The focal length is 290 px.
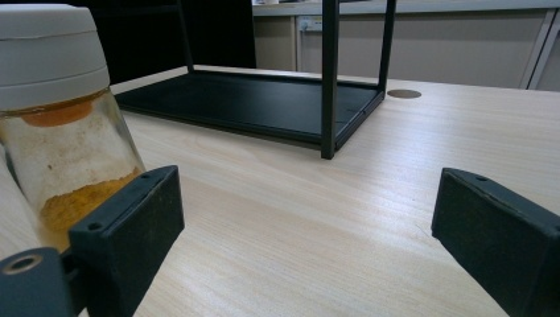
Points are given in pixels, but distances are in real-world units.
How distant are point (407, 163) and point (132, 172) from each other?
0.788ft

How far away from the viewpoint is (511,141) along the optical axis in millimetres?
313

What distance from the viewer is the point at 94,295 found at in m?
0.06

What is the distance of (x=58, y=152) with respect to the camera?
0.485 ft

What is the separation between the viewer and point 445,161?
28.2 cm

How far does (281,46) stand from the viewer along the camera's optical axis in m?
1.67

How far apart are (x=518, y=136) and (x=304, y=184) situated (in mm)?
265

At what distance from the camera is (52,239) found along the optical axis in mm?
162

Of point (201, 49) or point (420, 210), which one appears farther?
point (201, 49)

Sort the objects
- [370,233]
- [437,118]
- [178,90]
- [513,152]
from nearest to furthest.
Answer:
[370,233] < [513,152] < [437,118] < [178,90]

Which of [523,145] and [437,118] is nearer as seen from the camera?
[523,145]

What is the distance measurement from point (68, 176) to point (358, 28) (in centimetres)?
147.3

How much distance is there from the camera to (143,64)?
1265mm

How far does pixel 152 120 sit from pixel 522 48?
1341mm

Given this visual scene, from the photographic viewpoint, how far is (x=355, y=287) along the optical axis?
0.16m

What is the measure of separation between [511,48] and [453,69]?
199mm

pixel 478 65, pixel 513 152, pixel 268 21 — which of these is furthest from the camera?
pixel 268 21

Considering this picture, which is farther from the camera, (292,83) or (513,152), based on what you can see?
(292,83)

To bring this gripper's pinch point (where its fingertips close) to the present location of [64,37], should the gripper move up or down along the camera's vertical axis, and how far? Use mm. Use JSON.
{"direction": "up", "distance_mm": 66}

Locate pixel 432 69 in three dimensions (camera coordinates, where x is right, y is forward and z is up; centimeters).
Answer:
(68.8, 127.7, 40.5)

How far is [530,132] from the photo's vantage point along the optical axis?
33.4 centimetres

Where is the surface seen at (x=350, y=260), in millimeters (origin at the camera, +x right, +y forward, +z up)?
(45, 179, -63)

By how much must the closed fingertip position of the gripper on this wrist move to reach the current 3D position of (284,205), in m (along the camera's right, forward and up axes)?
(-0.004, 0.118, -0.028)

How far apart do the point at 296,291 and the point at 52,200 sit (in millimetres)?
142

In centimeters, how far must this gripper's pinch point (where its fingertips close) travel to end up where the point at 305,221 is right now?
10.9

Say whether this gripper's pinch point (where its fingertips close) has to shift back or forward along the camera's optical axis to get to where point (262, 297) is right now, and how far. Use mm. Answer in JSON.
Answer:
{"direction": "forward", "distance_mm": 47}

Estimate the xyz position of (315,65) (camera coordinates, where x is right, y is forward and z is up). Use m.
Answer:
(0.201, 1.599, 0.527)
